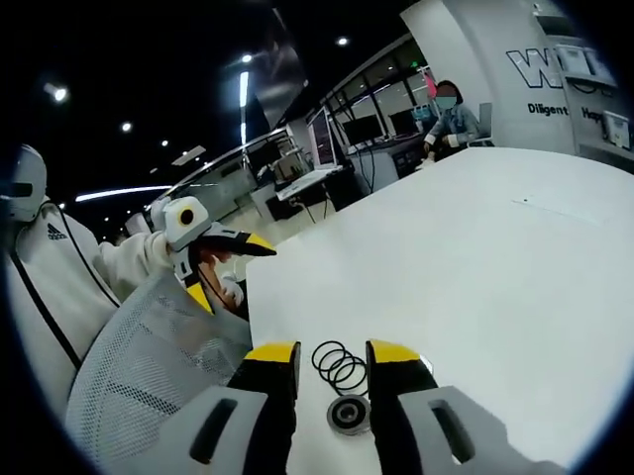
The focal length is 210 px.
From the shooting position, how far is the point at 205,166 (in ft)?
14.05

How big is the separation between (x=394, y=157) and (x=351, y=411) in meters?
2.11

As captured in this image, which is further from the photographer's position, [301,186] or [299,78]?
[301,186]

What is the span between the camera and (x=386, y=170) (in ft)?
6.52

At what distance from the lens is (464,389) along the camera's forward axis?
121mm

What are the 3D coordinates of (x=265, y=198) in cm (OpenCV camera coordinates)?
(-112.0, -83.1, 373.3)

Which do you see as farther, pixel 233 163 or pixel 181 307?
pixel 233 163

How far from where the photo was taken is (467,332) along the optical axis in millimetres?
170

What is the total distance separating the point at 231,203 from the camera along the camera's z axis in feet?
15.03

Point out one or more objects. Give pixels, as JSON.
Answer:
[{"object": "rings", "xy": [339, 369]}]

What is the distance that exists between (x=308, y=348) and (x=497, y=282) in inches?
10.22

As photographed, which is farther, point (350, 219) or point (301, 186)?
point (301, 186)

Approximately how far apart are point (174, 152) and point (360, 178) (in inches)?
160.15

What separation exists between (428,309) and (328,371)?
0.453 feet

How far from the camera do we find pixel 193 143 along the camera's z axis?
358.0 cm

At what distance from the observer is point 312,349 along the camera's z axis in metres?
0.24

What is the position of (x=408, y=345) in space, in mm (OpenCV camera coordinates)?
(88, 111, 193)

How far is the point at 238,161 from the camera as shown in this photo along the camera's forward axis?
446.1 cm
